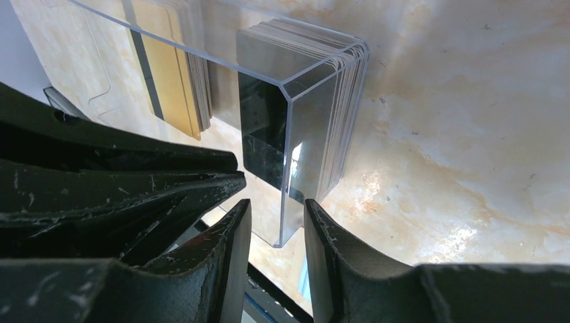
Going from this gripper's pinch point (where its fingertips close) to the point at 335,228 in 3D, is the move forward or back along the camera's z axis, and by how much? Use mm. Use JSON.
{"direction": "back", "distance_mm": 47}

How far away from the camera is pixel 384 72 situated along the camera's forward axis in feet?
0.438

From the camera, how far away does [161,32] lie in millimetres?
165

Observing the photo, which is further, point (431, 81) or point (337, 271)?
point (431, 81)

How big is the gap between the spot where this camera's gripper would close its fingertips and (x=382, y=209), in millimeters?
70

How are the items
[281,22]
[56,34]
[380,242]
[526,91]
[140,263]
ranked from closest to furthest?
[526,91]
[140,263]
[281,22]
[380,242]
[56,34]

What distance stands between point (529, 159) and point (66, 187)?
0.167 m

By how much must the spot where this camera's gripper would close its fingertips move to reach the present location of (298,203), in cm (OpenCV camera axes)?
(1.2, 0.2, 1.7)

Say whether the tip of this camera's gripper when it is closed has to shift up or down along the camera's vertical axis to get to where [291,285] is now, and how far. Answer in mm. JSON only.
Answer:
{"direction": "down", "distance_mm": 114}

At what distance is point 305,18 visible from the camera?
14.4 centimetres

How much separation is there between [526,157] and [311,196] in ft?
0.335

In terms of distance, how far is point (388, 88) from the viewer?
0.447 ft

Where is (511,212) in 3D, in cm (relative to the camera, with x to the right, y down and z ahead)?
(10.2, 2.2, 13.0)

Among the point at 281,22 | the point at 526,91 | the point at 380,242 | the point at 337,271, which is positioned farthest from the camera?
the point at 380,242

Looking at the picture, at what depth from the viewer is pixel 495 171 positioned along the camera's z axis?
125 millimetres

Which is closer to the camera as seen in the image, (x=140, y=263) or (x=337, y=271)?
(x=337, y=271)

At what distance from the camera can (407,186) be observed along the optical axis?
157 millimetres

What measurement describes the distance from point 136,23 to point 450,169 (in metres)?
0.192

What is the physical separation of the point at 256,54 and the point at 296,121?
1.36 inches

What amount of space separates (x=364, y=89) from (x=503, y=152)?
0.214ft

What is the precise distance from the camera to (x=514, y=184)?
0.403ft

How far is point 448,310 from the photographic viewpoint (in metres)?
0.030

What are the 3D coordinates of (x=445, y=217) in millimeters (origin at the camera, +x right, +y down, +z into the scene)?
(85, 29, 153)

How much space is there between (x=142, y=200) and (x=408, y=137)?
12.1cm

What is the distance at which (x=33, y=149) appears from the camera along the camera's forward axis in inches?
4.03

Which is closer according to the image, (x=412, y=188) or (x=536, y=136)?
(x=536, y=136)

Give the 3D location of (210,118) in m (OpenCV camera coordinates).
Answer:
(-0.059, -0.036, 0.228)
